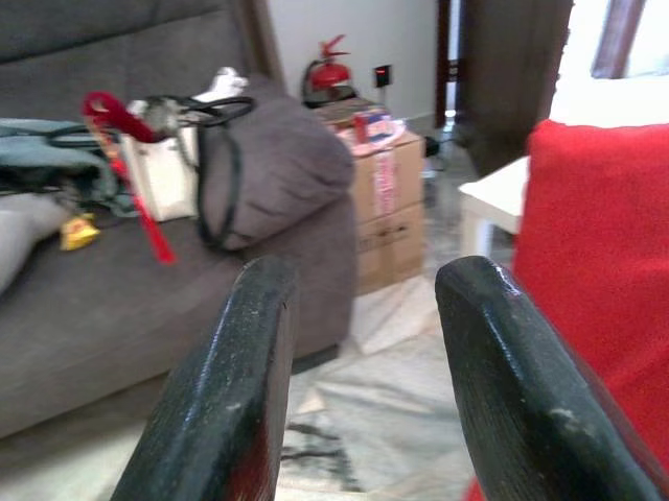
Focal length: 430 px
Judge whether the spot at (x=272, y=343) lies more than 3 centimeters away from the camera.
Yes.
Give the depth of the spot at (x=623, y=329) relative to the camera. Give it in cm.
25.1 centimeters.
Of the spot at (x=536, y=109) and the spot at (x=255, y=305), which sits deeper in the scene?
The spot at (x=536, y=109).
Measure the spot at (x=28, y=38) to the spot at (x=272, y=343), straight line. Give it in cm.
108.9 centimeters.
